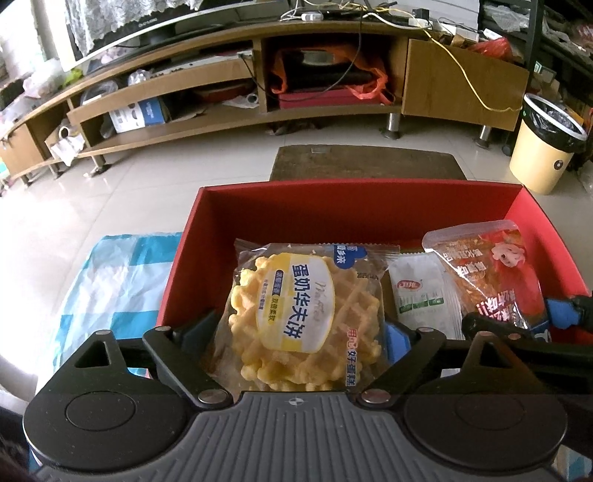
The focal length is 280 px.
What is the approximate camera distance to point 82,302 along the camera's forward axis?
8.29 inches

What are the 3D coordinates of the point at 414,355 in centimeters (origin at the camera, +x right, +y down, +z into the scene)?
(3.7, 3.3, 7.8)

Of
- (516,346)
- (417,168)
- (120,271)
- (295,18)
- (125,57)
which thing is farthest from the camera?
(125,57)

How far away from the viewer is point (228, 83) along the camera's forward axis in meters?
0.808

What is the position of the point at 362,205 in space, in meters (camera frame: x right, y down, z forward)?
(0.051, -0.035, 0.206)

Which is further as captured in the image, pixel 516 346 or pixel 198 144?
pixel 198 144

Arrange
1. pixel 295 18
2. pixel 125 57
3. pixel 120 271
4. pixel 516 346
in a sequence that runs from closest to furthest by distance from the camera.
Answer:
pixel 516 346 < pixel 120 271 < pixel 295 18 < pixel 125 57

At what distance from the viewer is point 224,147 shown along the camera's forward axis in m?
0.860

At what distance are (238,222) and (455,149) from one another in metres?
0.902

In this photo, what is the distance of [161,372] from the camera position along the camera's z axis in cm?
7.4

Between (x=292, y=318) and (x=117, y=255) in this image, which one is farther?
(x=117, y=255)

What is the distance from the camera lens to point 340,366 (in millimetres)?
113

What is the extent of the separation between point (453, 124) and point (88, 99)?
53.83 inches

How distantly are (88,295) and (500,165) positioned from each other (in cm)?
112.8

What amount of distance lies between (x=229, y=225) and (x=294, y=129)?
30.38 inches

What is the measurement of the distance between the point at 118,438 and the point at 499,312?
176mm

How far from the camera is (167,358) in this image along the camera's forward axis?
0.076 meters

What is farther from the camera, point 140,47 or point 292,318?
point 140,47

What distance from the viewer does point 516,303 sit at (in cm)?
12.4

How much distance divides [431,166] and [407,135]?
1.998 feet

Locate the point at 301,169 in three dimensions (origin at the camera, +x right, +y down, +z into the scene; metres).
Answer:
(0.007, -0.108, 0.356)

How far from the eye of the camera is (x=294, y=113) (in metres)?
0.740

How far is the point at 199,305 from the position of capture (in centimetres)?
16.6
